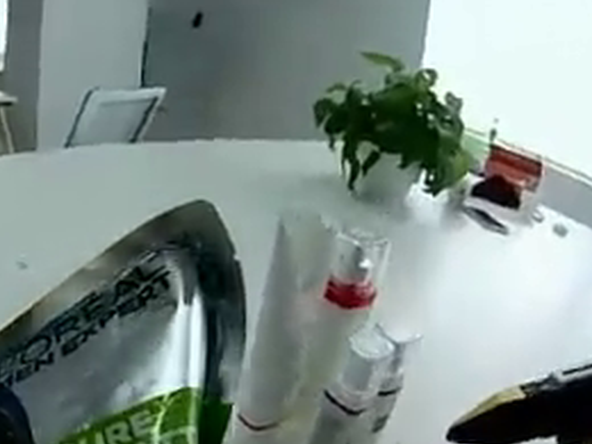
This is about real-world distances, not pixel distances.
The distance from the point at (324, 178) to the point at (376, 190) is 0.6 feet.
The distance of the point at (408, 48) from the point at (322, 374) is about 8.4 feet.
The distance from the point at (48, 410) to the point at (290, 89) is 10.1 feet.
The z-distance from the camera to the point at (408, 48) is 8.4 feet.
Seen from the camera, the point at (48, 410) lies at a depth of 0.3 feet.
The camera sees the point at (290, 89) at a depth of 10.0 feet.
